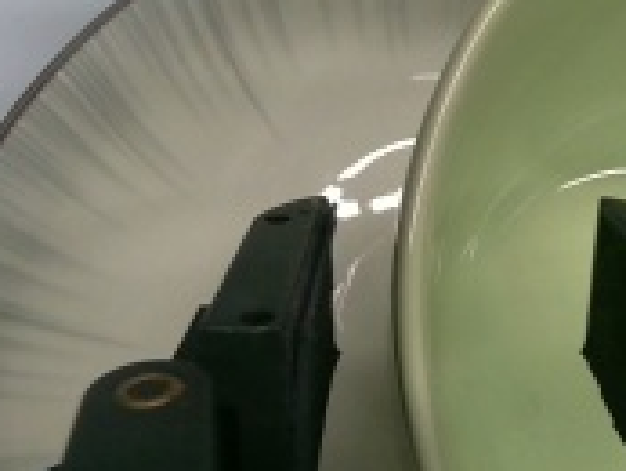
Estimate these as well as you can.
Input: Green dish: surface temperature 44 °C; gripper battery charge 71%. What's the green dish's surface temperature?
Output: 44 °C
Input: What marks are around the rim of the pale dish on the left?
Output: Grey radiating streaks
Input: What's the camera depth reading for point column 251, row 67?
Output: Approximately 140 millimetres.
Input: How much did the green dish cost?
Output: Can't tell from the photo
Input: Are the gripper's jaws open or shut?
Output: Open
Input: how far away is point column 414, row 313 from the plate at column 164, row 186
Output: Approximately 72 millimetres.
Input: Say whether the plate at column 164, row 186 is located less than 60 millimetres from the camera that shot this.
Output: No.
